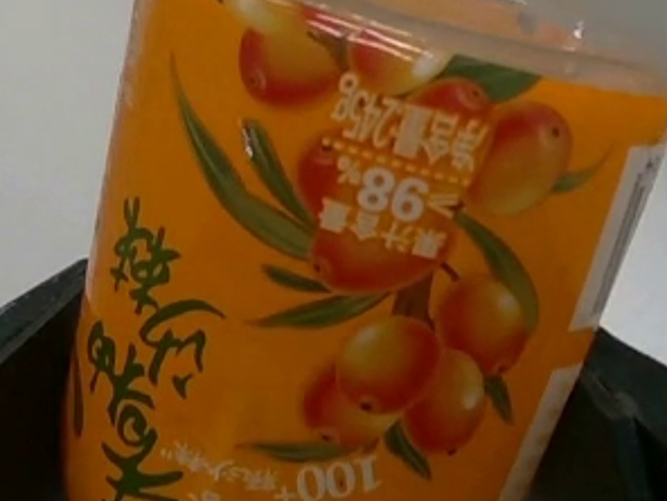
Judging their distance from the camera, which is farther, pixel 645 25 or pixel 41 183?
pixel 41 183

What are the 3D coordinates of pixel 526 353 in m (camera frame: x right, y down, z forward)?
(0.019, 0.010, 0.086)

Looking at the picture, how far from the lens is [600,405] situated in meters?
0.09

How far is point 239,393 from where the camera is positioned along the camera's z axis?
0.08m

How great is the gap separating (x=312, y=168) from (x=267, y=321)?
1.5cm

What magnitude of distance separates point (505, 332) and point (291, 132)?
0.03 m

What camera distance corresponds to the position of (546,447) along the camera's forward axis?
10.7cm

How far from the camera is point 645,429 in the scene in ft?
0.27

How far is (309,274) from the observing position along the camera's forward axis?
79 millimetres

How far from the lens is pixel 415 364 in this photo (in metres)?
0.08

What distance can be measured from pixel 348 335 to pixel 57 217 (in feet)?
1.98

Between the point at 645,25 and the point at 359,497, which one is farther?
the point at 645,25

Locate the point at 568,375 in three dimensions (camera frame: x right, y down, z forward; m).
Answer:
(0.025, 0.013, 0.094)

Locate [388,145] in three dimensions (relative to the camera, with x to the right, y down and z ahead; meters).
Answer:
(0.005, -0.009, 0.074)

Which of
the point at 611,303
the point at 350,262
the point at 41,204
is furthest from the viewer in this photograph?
the point at 41,204

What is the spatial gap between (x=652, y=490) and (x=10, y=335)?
75 millimetres

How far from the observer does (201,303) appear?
0.08 metres

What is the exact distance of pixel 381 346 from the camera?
81 mm

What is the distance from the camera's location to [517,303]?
82mm

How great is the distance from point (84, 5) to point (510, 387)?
69.3 cm

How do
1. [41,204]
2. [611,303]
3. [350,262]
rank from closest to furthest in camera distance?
1. [350,262]
2. [611,303]
3. [41,204]

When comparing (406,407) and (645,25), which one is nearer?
(406,407)
